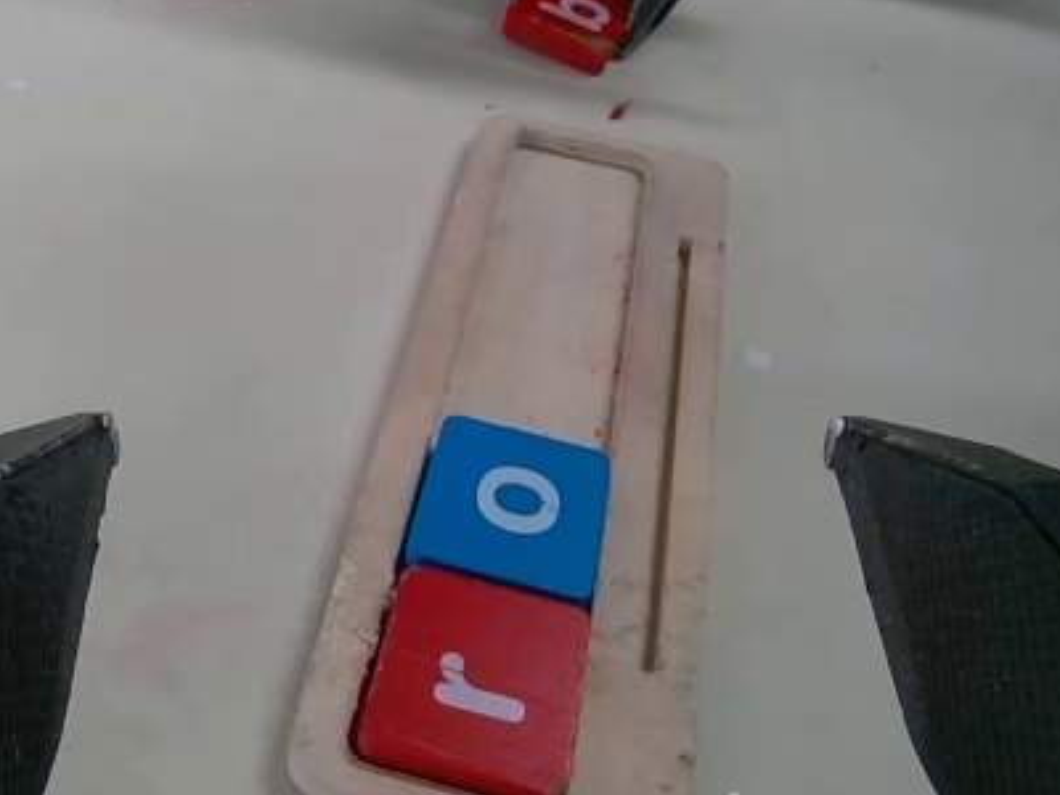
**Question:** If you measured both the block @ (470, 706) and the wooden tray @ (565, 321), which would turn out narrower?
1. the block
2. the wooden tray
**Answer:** 1

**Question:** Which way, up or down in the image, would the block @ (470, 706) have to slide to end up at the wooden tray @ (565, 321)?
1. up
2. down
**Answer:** 1

